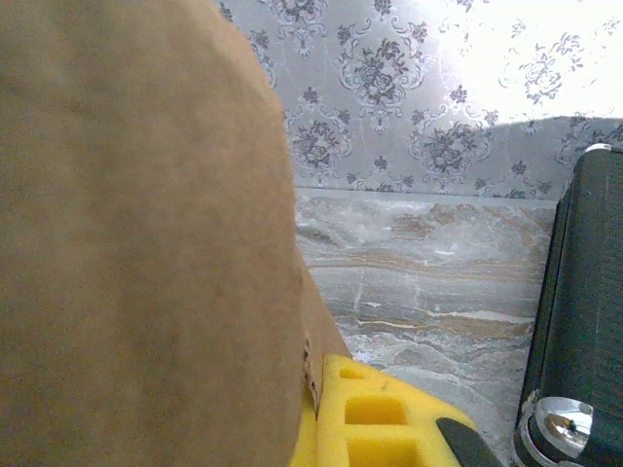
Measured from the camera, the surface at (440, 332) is 24.0 centimetres away.
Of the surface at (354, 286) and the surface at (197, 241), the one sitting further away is the surface at (354, 286).
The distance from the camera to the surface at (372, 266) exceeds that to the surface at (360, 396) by 21.1 centimetres.
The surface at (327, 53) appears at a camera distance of 28.5 centimetres.
